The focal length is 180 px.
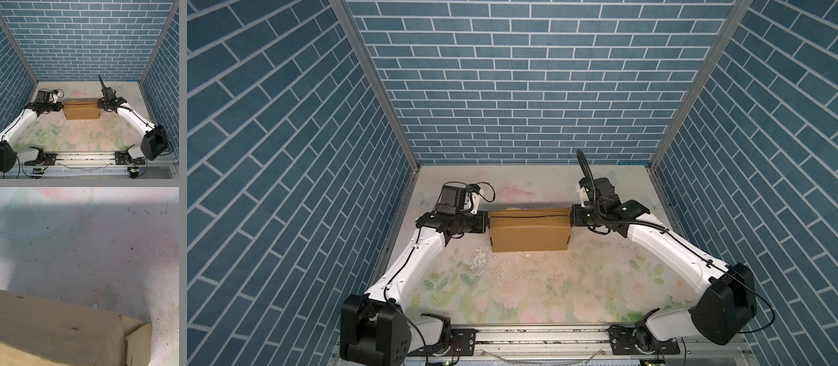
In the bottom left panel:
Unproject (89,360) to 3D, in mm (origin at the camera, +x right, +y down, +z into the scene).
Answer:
(1, 35, 81)

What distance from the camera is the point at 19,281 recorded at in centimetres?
36.9

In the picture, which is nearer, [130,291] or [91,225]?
[130,291]

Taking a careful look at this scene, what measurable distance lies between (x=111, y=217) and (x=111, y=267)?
0.269ft

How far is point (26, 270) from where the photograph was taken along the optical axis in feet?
1.20

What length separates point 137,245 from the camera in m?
0.28

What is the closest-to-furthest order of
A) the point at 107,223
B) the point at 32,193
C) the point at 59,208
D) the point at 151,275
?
the point at 151,275 → the point at 107,223 → the point at 59,208 → the point at 32,193

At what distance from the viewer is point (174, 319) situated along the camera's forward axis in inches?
9.44

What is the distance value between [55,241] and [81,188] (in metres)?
0.11

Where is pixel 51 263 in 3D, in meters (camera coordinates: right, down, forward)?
(-0.066, -0.022, 0.342)

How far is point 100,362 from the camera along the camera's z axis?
0.268 feet

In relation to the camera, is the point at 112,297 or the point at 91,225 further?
the point at 91,225

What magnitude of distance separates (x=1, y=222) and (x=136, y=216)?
29.5 cm

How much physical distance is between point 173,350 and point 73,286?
18.2cm

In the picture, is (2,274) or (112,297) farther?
(2,274)

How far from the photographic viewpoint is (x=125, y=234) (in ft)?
0.94

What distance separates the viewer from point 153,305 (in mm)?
254

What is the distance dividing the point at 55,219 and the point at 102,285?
0.515 ft

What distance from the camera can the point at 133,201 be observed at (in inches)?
11.38

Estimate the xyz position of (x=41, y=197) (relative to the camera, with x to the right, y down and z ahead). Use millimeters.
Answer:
(-93, -150, 374)

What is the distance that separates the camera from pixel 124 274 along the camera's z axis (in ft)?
0.92

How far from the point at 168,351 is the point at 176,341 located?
0.055ft

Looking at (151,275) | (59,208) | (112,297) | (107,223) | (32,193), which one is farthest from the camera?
(32,193)
